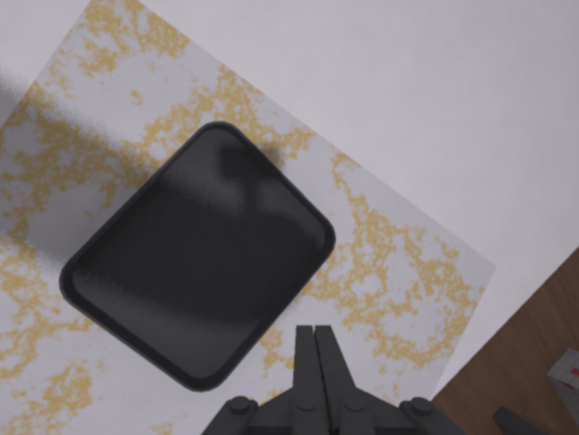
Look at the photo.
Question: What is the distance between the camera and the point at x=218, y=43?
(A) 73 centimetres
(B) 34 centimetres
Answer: (B)

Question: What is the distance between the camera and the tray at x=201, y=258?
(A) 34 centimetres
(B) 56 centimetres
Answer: (A)

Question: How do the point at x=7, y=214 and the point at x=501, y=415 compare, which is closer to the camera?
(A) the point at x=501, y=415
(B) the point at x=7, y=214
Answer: (B)

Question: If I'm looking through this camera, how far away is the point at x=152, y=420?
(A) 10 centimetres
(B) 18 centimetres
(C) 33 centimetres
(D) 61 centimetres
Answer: (C)

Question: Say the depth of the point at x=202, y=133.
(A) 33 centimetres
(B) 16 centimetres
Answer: (A)

